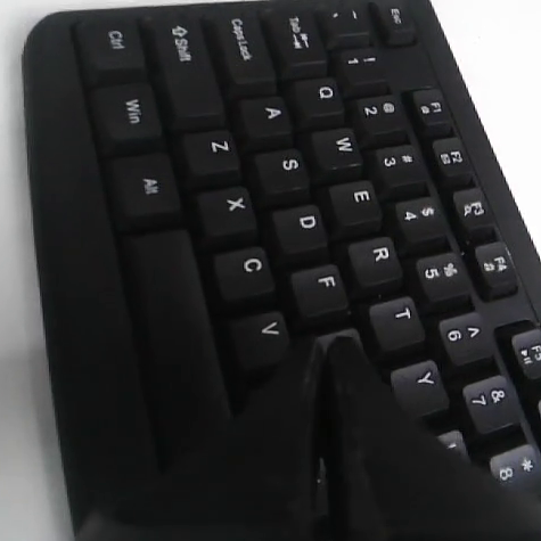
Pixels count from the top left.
What's the approach-axis offset to the keyboard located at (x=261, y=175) from the fingertips (millimetres)? Digits only.
Answer:
62
If I want the fingers aimed exactly at the keyboard, how do I shift them without going forward (millimetres)? Digits only. Use signs: + is right and up.
Answer:
[-17, 37]
